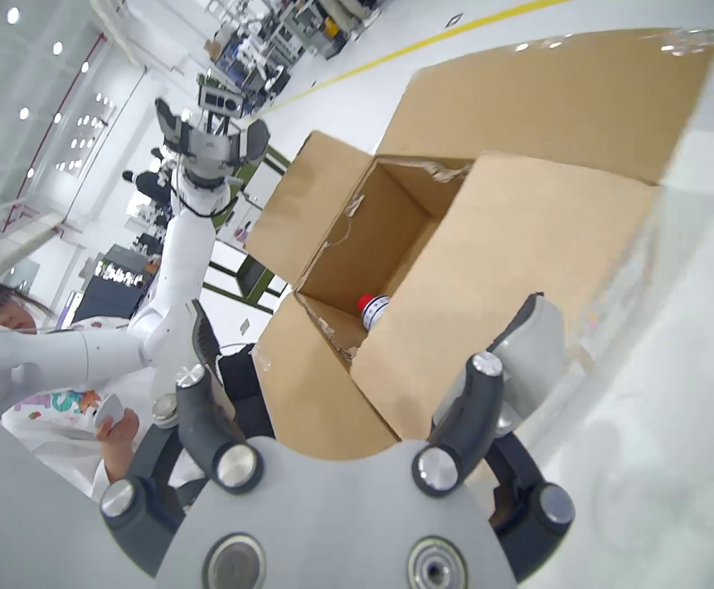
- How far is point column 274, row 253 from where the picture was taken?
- It's 414mm away.
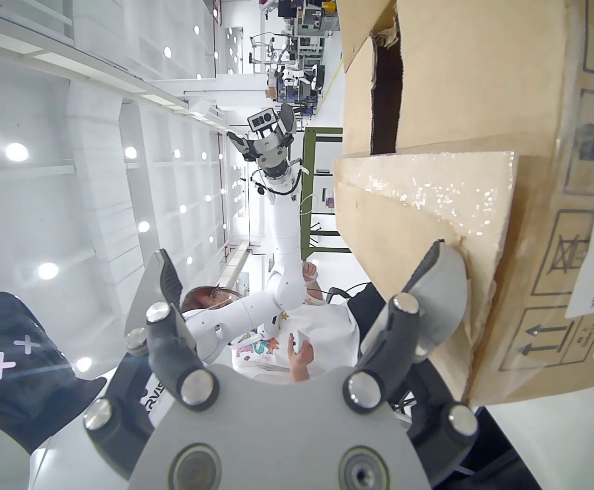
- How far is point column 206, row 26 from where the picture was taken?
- It's 5517mm away.
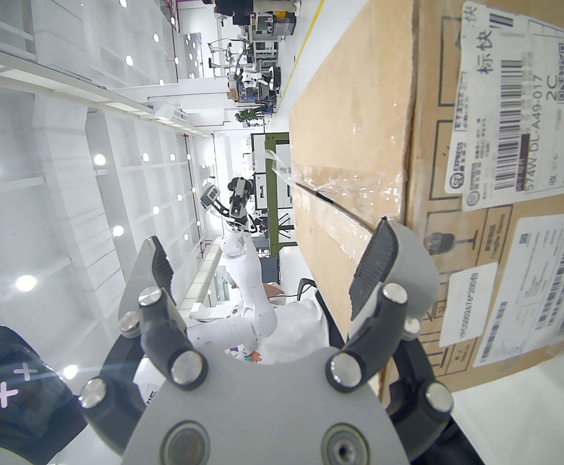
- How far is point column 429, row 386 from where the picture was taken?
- It's 61mm away.
